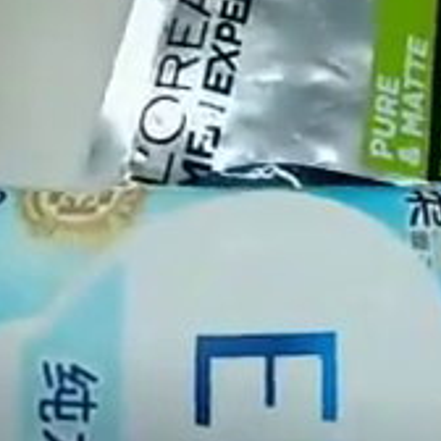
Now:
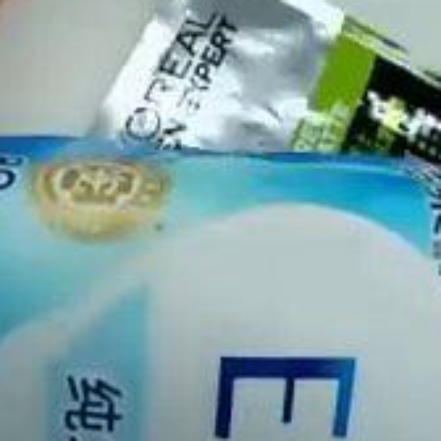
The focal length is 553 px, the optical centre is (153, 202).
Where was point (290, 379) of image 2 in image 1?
moved
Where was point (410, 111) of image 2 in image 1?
out of view
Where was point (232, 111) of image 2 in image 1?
[278, 76]
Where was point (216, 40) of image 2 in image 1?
out of view
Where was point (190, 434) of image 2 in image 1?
moved
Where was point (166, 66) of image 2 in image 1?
[176, 37]
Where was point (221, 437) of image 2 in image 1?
moved
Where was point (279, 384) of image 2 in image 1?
moved
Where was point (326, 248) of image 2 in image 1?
moved
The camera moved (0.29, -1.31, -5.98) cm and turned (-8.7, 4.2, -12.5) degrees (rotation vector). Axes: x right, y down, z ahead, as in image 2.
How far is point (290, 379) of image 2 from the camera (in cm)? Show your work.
Match in image 1: it moved, so can't triangulate
Estimated depth ≈ 6.3 cm
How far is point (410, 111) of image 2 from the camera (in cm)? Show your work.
Match in image 1: out of view, so can't triangulate
Estimated depth ≈ 19.3 cm
